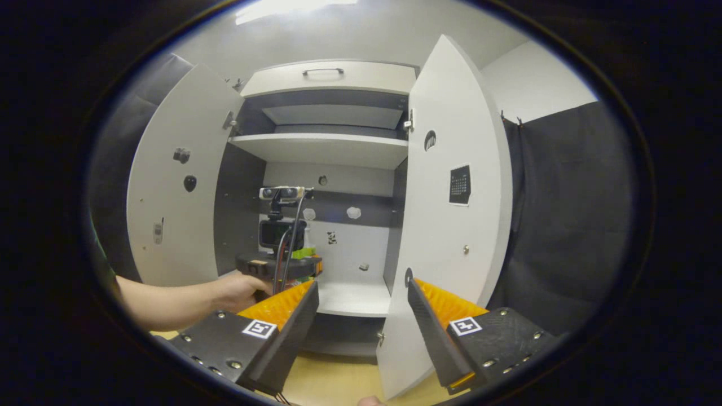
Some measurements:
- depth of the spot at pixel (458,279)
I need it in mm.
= 142
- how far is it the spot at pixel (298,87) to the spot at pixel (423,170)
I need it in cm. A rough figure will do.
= 40
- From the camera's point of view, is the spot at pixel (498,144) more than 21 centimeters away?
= no
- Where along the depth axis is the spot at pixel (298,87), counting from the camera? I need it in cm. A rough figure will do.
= 35
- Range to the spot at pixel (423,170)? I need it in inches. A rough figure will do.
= 11
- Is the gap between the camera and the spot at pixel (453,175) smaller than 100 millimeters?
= no
